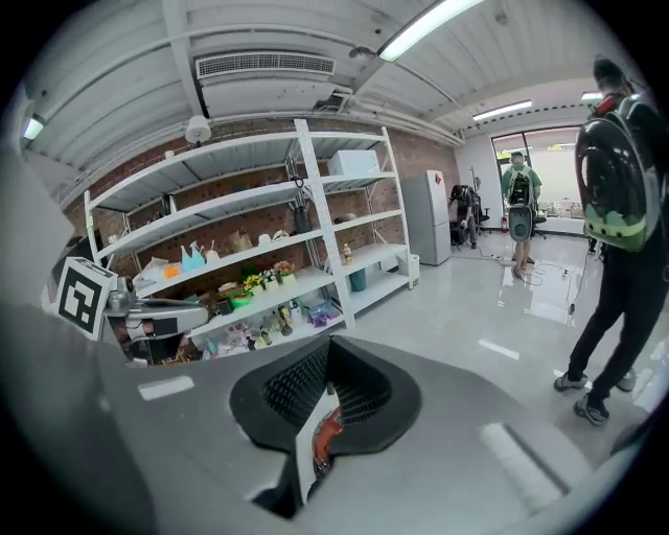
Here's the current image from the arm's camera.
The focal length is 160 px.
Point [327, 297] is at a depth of 1.9 m.
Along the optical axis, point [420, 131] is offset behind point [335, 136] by 1.1 m.
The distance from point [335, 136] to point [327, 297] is 1.7 m.
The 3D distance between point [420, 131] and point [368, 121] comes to 1.3 m.
